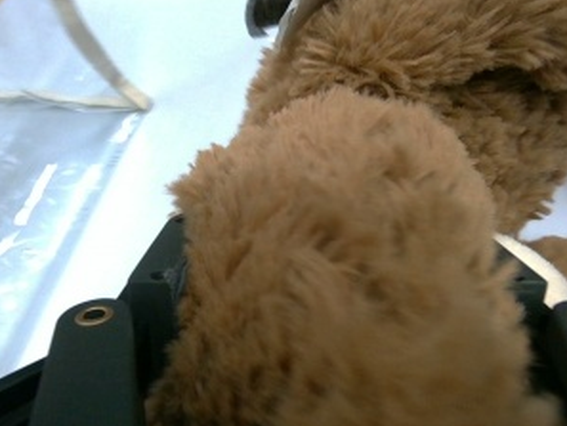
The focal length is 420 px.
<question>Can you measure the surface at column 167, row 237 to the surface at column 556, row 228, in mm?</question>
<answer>roughly 195 mm</answer>
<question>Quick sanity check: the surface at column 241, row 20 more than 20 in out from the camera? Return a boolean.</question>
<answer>False</answer>
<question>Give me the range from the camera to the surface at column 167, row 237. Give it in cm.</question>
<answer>That's 9.3 cm.</answer>
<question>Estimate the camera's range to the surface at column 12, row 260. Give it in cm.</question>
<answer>Somewhere near 24.0 cm.</answer>
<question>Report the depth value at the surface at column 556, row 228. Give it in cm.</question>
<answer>20.4 cm from the camera.</answer>
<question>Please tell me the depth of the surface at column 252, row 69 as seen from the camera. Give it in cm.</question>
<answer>I'd say 29.0 cm.</answer>
